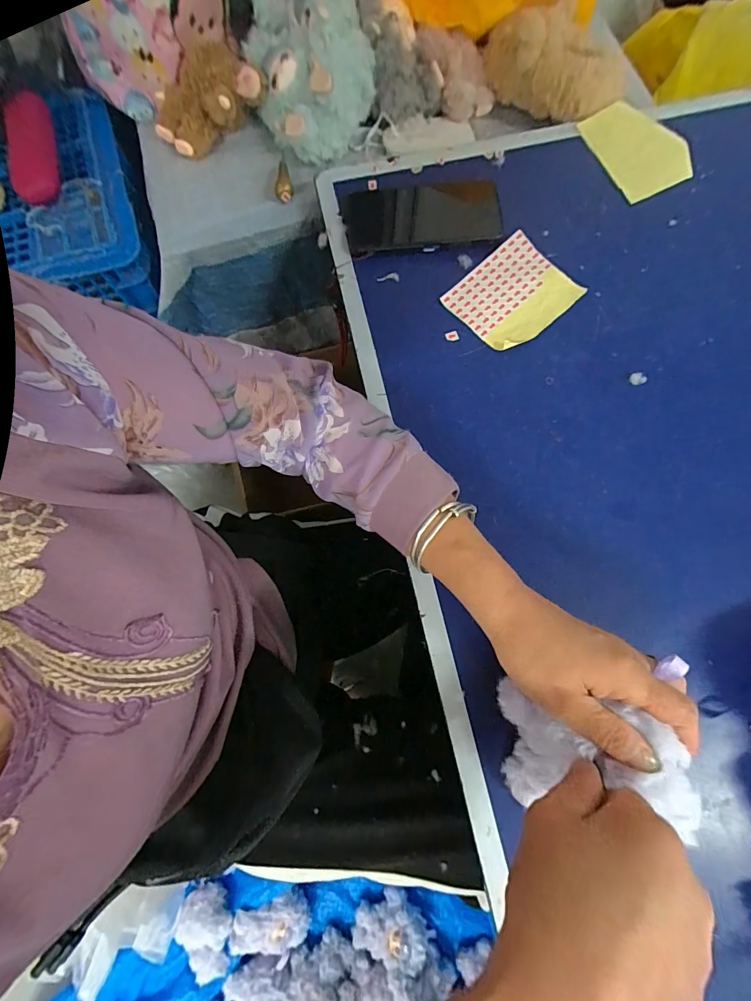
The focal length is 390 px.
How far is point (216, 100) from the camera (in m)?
0.429
